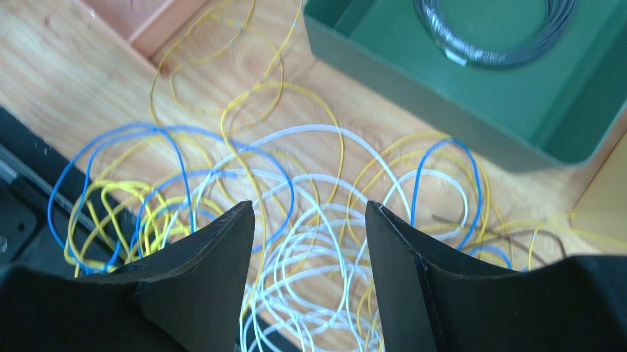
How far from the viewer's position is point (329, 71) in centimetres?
26.5

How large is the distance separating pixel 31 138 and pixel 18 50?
0.287 feet

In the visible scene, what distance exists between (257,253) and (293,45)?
0.581ft

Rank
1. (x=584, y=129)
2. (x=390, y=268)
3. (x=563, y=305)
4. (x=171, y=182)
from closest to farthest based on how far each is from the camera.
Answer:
(x=563, y=305) → (x=390, y=268) → (x=584, y=129) → (x=171, y=182)

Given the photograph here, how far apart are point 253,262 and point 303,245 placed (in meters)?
0.04

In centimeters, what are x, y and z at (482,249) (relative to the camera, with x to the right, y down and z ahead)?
(12.9, 5.6, 23.4)

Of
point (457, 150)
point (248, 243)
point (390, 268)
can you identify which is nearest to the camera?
point (390, 268)

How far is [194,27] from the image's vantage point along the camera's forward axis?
281 millimetres

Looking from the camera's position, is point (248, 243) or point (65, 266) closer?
point (248, 243)

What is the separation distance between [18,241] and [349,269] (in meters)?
0.28

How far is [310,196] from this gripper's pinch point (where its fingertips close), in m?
0.10

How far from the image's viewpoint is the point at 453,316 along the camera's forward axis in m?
0.06

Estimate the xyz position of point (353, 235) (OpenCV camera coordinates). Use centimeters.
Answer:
(3.4, 4.7, 24.4)

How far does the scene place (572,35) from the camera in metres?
0.25

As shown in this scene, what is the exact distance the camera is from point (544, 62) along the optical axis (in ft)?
0.81

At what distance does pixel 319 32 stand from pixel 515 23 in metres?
0.17

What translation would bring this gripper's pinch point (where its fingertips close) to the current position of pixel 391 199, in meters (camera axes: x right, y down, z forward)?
(0.065, 0.002, 0.097)

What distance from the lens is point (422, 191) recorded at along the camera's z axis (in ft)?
0.81

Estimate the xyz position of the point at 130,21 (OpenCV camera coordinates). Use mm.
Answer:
(-164, -140, 286)

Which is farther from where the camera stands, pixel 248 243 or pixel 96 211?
pixel 96 211

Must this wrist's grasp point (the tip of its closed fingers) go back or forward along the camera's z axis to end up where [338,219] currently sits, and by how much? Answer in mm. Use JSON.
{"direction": "forward", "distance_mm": 98}

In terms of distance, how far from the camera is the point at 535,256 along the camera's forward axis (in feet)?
0.76

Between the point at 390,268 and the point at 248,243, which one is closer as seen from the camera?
the point at 390,268

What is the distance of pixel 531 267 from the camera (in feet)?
0.76

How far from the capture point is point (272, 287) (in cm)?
24.6

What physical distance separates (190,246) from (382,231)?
0.06m

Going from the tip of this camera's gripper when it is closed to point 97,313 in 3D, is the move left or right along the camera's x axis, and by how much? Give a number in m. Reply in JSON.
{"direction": "left", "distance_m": 0.032}
